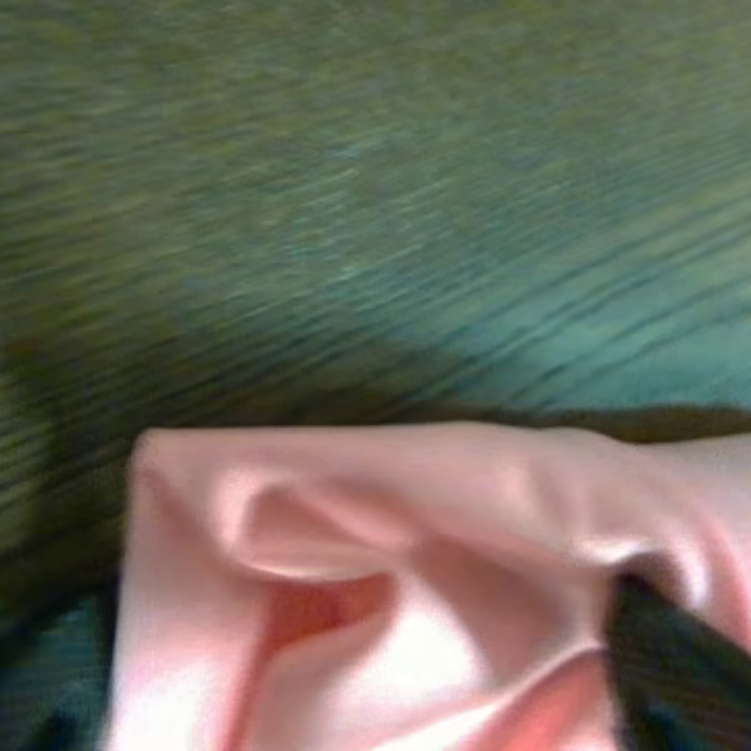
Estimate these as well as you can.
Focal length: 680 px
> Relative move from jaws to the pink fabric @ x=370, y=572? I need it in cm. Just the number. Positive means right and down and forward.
[+0.2, -0.1, +0.8]
